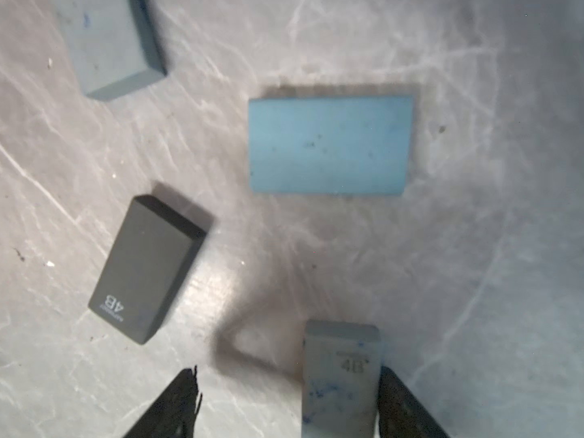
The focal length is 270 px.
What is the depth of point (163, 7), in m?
0.084
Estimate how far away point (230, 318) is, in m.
0.101
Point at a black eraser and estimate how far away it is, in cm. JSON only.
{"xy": [147, 269], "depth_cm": 9.2}
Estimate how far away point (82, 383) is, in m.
0.119
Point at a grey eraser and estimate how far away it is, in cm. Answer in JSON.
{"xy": [339, 391], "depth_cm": 8.9}
